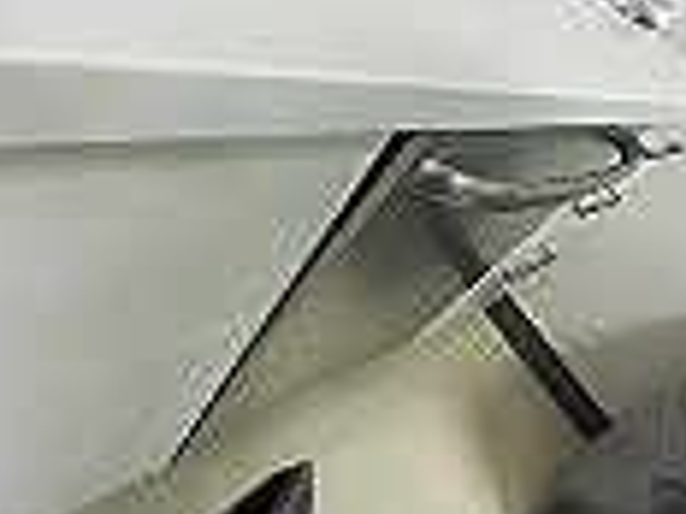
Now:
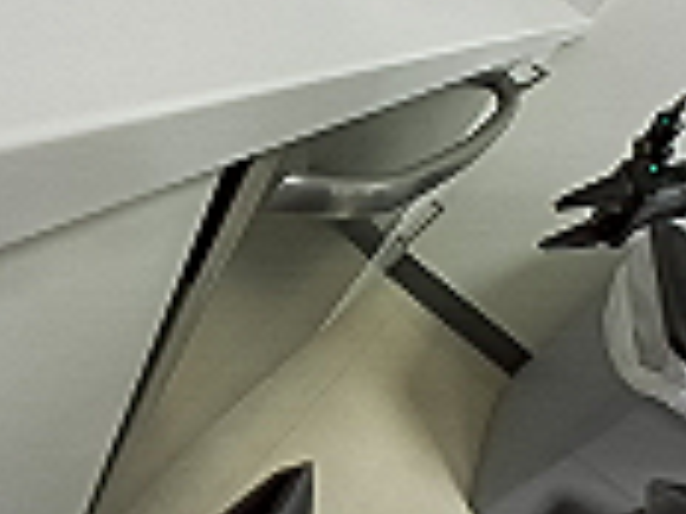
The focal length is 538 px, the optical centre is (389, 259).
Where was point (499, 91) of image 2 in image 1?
[625, 150]
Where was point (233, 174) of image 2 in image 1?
[391, 150]
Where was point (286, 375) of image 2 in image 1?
[373, 374]
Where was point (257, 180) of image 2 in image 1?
[407, 157]
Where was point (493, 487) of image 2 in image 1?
out of view
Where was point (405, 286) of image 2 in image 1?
[499, 326]
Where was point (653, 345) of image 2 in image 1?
out of view
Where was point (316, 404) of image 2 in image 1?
[392, 408]
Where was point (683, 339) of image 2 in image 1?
out of view
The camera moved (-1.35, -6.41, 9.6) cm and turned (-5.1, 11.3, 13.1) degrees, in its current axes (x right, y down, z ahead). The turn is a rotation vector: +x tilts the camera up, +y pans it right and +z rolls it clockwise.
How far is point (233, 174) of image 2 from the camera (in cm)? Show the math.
In image 1: (391, 150)
Lens distortion: small
Without the rotation = (391, 150) rotated by (5.1, -11.3, -13.1) degrees = (251, 111)
Shift in y = 111 - 174 = -63 px
Pixels from centre = 111 - 259 = -148 px
Depth = (focal length * move down - pixels from centre * move ahead) / shift = (538 * (-6.41) - (-148) * 9.6) / (-63) = (-3448.58 - (-1420.8)) / (-63) = -2027.78 / (-63) = 32.2 cm
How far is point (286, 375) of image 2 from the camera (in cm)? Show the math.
In image 1: (373, 374)
Lens distortion: small
Without the rotation = (373, 374) rotated by (5.1, -11.3, -13.1) degrees = (288, 340)
Shift in y = 340 - 375 = -35 px
Pixels from centre = 340 - 259 = 81 px
Depth = (focal length * move down - pixels from centre * move ahead) / shift = (538 * (-6.41) - 81 * 9.6) / (-35) = (-3448.58 - 777.6) / (-35) = -4226.18 / (-35) = 120.7 cm
